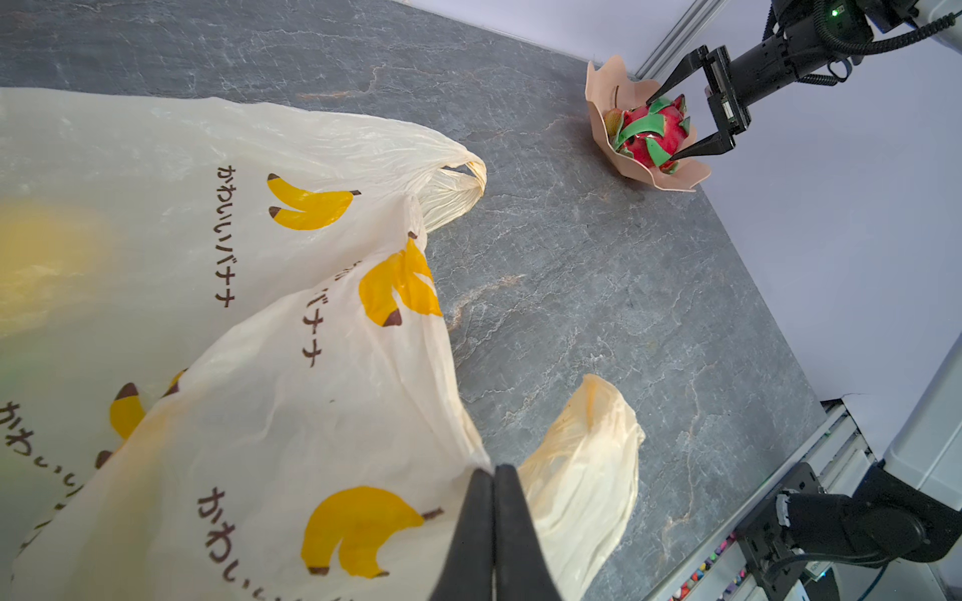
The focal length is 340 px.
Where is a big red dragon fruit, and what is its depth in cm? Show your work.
Pixel: (649, 130)
Edges: (613, 148), (689, 129)
Size in pixels = √((689 - 613)² + (148 - 129)²) = 78 px
Real size ≈ 11.1 cm
Depth = focal length × real size / size in pixels = 340 × 11.1 / 78 = 48.4 cm
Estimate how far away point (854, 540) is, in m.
0.34
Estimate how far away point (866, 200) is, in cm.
52.7
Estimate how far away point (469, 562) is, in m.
0.06
